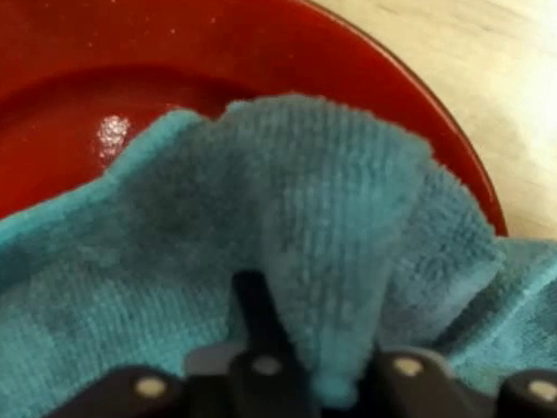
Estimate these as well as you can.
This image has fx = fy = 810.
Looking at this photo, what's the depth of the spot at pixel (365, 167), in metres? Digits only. 0.161
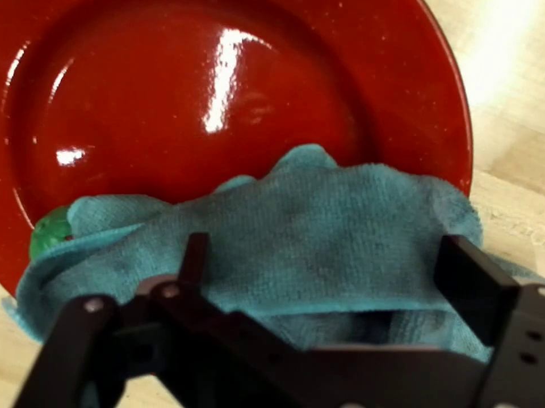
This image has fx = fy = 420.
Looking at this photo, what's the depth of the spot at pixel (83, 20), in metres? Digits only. 0.181
